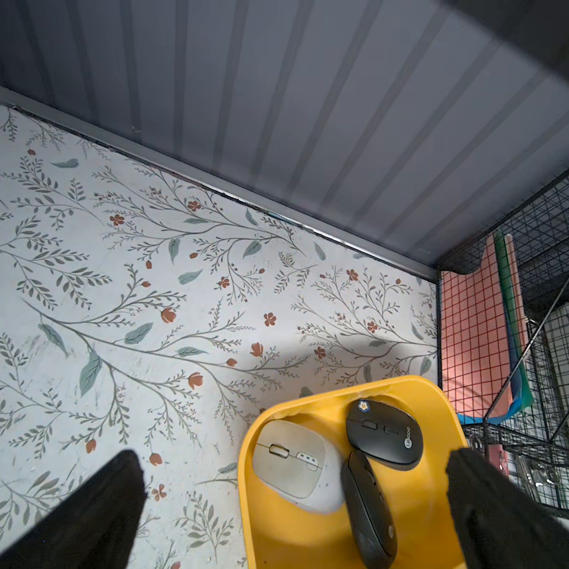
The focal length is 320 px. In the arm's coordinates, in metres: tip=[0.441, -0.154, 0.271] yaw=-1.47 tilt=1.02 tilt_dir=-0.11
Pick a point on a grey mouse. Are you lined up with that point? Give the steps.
Grey mouse: at (291, 463)
Spot straight below the gripper: (204, 472)
Gap right in the image ≈ 0.075 m
Gap up in the image ≈ 0.007 m
Image right, in the arm's axes = (cos(yaw), sin(yaw)) = (cos(-1.47), sin(-1.47)) = (0.101, -0.995)
Image up, in the arm's axes = (-sin(yaw), cos(yaw)) = (0.995, 0.101)
Move = gap right · image right + gap up · image up = 0.075 · (0.101, -0.995) + 0.007 · (0.995, 0.101) = (0.015, -0.074) m
New position = tip + move = (0.441, -0.154) + (0.015, -0.074) = (0.456, -0.228) m
Length of the move = √(0.015² + (-0.074)²) = 0.076 m
Lined up (within 0.02 m)? 0.076 ≥ 0.02, so no
